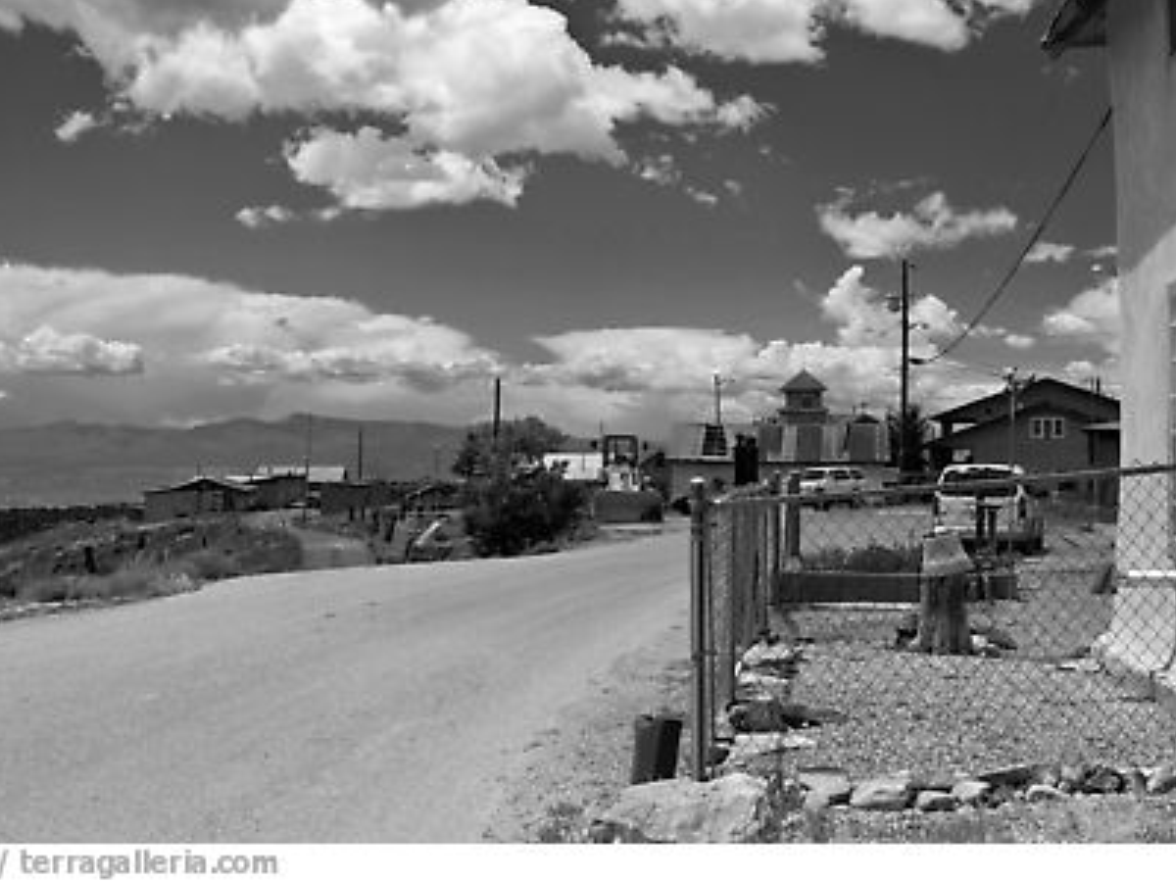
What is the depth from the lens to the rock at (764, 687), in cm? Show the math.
Edge pixels: (736, 685), (791, 687)
Actual size across the line of sight ≈ 36.0 cm
Size in pixels = √((791 - 736)² + (687 - 685)²) = 55 px
Focal length ≈ 1550 px
Distance from the camera = focal length · actual size / size in pixels = 1550 · 36.0 / 55 = 1014.5 cm
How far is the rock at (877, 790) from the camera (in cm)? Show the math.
Edge pixels: (850, 794), (913, 792)
Actual size across the line of sight ≈ 27.0 cm
Size in pixels = √((913 - 850)² + (794 - 792)²) = 63 px
Distance from the camera = focal length · actual size / size in pixels = 1550 · 27.0 / 63 = 664.3 cm
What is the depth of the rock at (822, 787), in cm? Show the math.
Edge pixels: (799, 784), (853, 784)
Actual size across the line of sight ≈ 24.2 cm
Size in pixels = 853 - 799 = 54 px
Distance from the camera = focal length · actual size / size in pixels = 1550 · 24.2 / 54 = 694.6 cm
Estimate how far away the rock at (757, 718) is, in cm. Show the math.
Edge pixels: (728, 717), (784, 715)
Actual size across the line of sight ≈ 32.9 cm
Size in pixels = √((784 - 728)² + (717 - 715)²) = 56 px
Distance from the camera = focal length · actual size / size in pixels = 1550 · 32.9 / 56 = 910.6 cm
